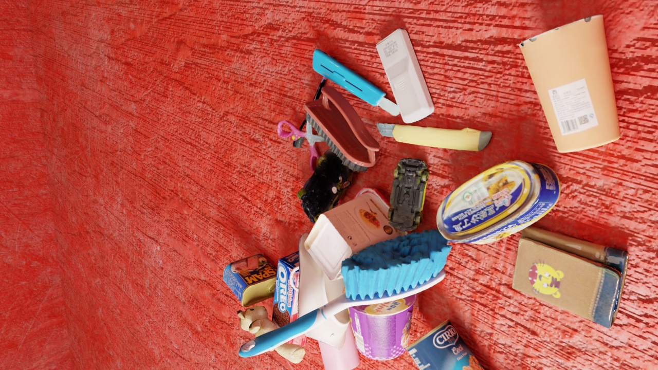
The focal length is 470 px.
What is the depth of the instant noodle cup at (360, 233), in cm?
71.4
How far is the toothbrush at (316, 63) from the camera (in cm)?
80.9
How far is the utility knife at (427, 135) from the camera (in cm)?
65.0
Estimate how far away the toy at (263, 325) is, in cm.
89.9
